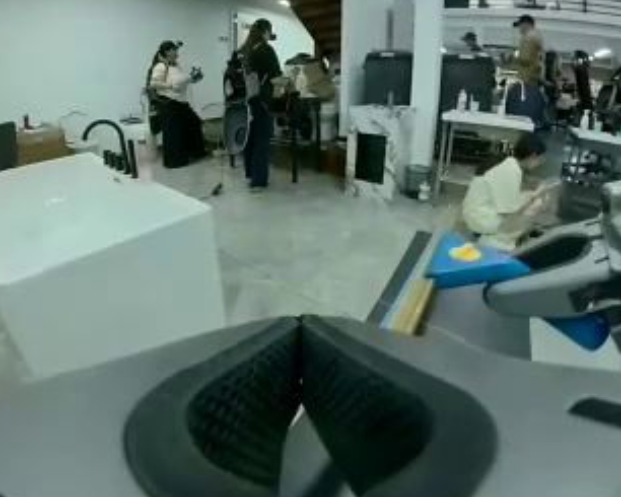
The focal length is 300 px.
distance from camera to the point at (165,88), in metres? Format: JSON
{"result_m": 2.824}
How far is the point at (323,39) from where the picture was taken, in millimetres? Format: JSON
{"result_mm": 4119}
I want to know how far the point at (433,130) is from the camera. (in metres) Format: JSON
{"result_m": 2.473}
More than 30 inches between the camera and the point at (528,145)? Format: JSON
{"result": true}
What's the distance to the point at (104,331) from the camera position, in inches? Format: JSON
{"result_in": 34.5}
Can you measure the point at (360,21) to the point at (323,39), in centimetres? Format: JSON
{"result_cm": 172.3}
